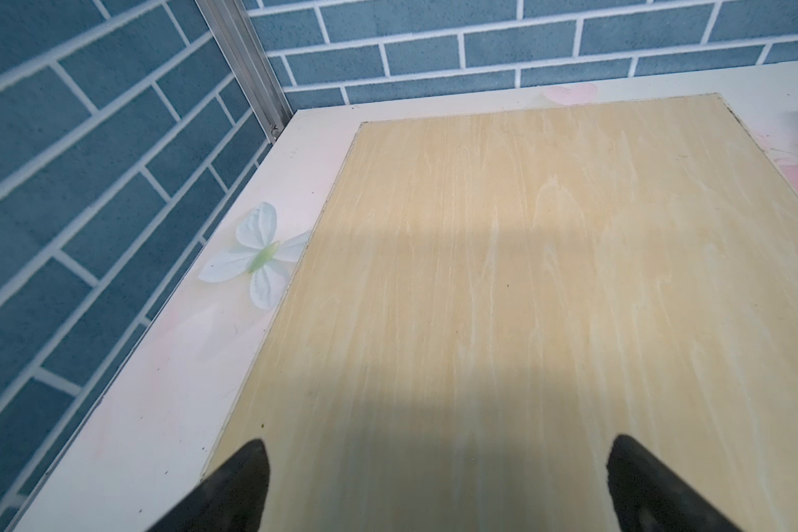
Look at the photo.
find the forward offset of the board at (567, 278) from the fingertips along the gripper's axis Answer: 0.103 metres
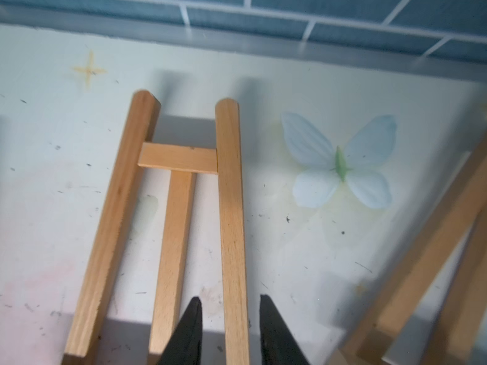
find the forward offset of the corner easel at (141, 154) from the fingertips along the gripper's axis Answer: 0.098 metres
